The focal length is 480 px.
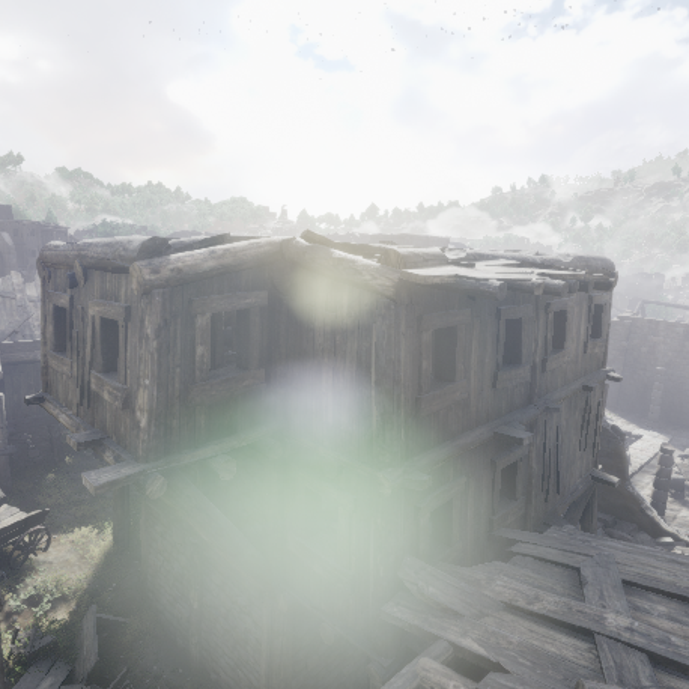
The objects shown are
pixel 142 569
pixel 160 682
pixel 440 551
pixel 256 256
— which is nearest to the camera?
pixel 256 256

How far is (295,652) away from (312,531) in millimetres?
2638

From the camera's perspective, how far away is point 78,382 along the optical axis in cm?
801

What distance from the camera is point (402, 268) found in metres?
6.36

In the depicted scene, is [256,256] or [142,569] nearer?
[256,256]

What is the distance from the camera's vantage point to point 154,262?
6159 millimetres

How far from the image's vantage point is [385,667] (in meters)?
6.79

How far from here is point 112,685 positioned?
30.0ft

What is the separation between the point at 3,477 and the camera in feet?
51.6

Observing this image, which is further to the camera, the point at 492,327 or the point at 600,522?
the point at 600,522

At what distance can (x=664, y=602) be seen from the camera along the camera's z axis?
6.28 meters

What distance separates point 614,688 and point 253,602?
6195 mm

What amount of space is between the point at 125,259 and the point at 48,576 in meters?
10.2

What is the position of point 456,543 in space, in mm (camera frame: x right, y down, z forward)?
(1835, 3285, 8036)

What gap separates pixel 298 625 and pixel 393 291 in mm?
6447

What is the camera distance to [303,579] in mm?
7973

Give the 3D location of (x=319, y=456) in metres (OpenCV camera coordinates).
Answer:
(-0.40, 1.75, 7.51)

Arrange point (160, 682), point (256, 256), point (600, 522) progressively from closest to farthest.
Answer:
point (256, 256) → point (160, 682) → point (600, 522)

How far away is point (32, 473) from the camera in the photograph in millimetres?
17544

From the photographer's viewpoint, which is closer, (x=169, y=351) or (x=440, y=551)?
(x=169, y=351)

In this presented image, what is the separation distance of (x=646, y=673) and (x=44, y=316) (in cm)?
1062

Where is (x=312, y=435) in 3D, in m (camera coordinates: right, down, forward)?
(-0.52, 1.42, 7.51)

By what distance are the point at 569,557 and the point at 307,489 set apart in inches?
163
